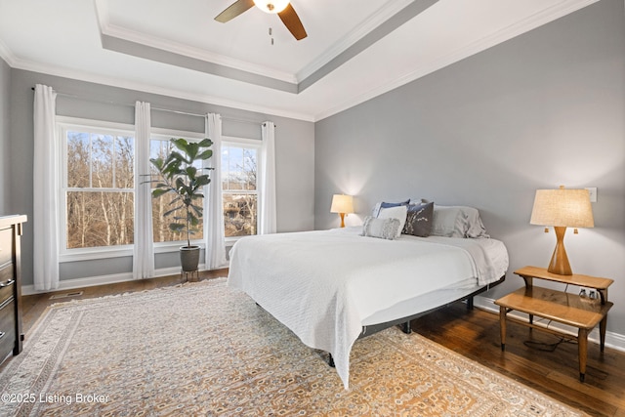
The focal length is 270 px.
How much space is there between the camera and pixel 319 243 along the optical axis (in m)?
2.37

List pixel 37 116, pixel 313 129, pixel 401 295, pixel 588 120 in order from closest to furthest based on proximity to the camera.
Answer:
pixel 401 295
pixel 588 120
pixel 37 116
pixel 313 129

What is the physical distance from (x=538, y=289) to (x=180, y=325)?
3.00 meters

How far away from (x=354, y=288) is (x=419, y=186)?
2352 millimetres

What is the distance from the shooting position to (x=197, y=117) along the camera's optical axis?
425 cm

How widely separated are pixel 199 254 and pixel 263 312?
1.89 metres

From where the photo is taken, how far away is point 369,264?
1701 mm

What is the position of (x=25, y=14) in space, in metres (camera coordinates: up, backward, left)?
(1.66, -2.34, 2.46)

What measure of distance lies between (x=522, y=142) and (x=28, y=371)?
13.7 ft

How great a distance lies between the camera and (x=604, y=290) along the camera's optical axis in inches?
73.6

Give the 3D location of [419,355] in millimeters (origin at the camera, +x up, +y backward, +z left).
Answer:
(-1037, -1920, -752)

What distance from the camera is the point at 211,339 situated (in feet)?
7.04

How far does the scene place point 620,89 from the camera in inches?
79.4

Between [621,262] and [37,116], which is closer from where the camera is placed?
[621,262]

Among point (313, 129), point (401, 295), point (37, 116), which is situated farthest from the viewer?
point (313, 129)

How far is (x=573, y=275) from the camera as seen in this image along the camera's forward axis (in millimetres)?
2082

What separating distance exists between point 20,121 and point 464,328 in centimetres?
517

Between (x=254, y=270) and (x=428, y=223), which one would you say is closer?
(x=254, y=270)

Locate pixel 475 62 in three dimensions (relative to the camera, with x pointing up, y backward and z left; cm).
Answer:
(153, -287, -171)

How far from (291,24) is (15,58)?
10.6 ft

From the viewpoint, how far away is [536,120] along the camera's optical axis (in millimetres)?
2449

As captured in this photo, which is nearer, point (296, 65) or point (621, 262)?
point (621, 262)

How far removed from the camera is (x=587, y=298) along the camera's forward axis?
1.97m
